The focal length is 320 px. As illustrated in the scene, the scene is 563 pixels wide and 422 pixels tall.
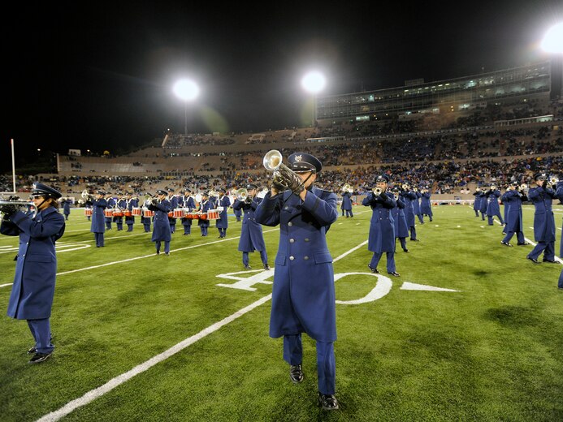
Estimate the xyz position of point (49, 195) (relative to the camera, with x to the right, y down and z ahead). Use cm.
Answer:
(-286, -20, 399)

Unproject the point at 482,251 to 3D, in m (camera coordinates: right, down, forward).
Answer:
(6.09, 1.25, 9.41)

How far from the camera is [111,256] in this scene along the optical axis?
10.1 m

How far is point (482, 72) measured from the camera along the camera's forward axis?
209ft

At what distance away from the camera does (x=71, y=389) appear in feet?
10.2

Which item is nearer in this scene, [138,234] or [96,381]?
[96,381]

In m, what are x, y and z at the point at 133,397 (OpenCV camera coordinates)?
(-1.36, 1.71, 2.94)

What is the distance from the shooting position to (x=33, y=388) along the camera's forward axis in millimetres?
3144

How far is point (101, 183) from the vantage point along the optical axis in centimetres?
5170

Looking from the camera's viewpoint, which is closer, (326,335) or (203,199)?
(326,335)

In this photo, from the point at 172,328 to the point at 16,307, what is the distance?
1.78 metres

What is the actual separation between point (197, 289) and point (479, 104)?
70.3 meters

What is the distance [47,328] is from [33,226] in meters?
1.20

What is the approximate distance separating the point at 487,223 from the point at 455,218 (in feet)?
10.6

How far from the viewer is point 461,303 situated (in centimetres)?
519

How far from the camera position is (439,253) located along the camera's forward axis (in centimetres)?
935

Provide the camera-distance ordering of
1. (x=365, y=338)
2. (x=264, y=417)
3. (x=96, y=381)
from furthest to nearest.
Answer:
(x=365, y=338) → (x=96, y=381) → (x=264, y=417)

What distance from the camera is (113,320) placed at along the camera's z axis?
4825 millimetres

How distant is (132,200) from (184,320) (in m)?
13.6

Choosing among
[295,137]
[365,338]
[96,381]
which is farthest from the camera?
[295,137]

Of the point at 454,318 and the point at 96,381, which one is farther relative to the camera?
the point at 454,318

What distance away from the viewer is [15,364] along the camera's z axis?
3611 millimetres

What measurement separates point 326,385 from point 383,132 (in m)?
64.3
